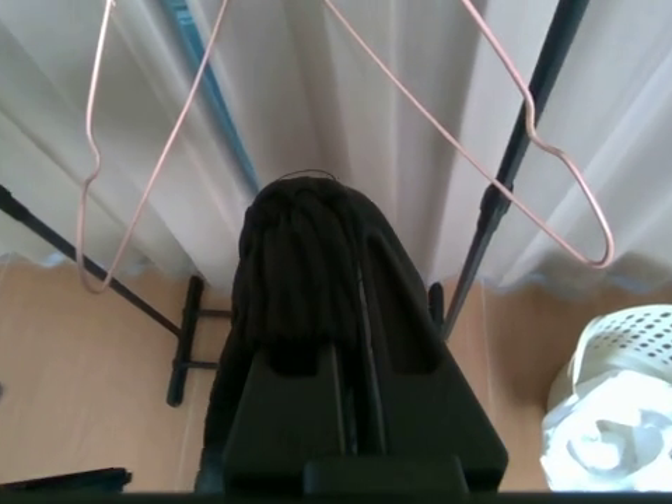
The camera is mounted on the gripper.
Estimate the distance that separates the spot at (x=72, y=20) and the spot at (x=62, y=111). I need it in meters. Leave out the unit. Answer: 0.24
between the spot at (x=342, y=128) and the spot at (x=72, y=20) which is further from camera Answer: spot at (x=342, y=128)
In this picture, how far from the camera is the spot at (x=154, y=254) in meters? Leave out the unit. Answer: 1.36
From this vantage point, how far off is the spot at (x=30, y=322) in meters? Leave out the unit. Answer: 1.50
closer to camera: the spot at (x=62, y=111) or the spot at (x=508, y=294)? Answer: spot at (x=62, y=111)
